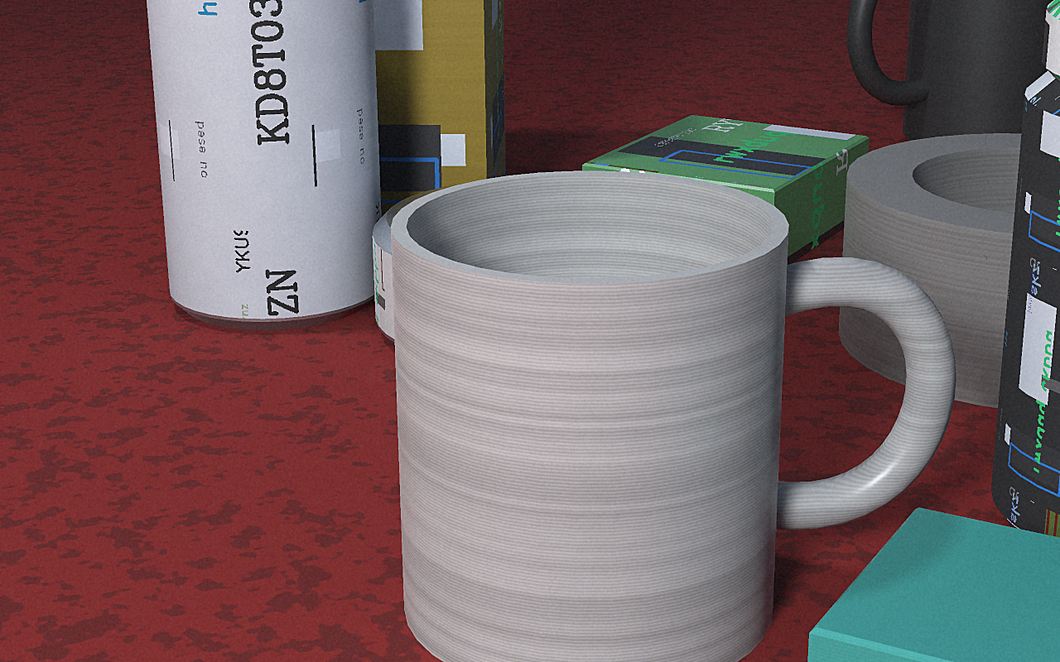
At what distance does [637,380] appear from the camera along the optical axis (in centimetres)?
32.2

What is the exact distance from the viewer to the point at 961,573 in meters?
0.320

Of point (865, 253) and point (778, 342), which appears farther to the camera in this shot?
point (865, 253)

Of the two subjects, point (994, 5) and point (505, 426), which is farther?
point (994, 5)

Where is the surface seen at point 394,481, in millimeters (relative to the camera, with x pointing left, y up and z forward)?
(33, -36, 437)

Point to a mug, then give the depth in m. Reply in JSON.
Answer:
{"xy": [619, 414], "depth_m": 0.324}

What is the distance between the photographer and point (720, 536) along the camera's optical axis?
34.2cm

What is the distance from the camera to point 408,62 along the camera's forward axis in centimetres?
58.3

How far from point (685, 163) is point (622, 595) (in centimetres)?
28.9

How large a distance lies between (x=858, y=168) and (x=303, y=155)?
160 millimetres

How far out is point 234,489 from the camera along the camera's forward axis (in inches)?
17.06

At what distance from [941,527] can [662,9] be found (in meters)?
0.752

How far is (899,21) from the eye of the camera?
1012 mm

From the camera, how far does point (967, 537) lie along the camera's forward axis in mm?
333

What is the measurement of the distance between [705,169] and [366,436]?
0.185 meters

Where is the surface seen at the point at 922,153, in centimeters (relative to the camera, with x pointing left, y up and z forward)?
(-11.7, 5.3, 53.9)

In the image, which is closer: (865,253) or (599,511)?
(599,511)

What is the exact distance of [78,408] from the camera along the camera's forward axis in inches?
19.00
